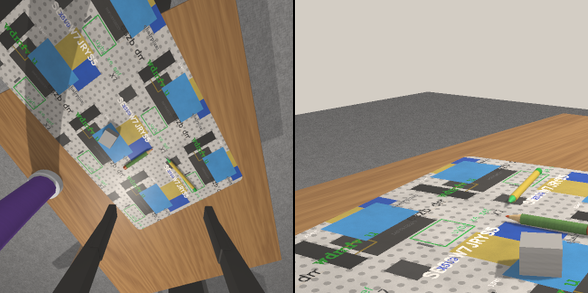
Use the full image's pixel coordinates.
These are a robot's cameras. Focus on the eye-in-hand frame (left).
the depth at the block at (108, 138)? 14.9 inches
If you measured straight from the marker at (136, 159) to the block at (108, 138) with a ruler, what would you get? 3.7 inches
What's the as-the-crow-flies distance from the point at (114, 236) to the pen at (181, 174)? 13.1 inches
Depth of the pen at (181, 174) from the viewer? 16.5 inches
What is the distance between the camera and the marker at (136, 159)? 16.1 inches
